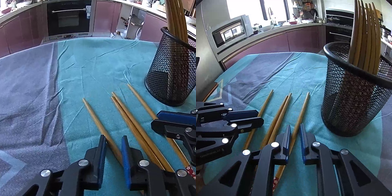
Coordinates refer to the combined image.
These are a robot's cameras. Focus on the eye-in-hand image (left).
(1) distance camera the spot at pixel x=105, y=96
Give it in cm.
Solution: 16.8
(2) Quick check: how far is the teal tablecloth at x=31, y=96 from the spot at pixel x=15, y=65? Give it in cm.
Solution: 10.8
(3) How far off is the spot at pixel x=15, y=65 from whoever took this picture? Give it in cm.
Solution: 20.4
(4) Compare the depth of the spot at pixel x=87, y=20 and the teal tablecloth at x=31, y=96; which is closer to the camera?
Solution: teal tablecloth at x=31, y=96
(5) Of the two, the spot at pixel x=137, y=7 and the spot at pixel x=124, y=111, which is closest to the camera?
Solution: spot at pixel x=124, y=111
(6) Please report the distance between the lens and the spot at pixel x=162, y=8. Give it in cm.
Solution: 77.5
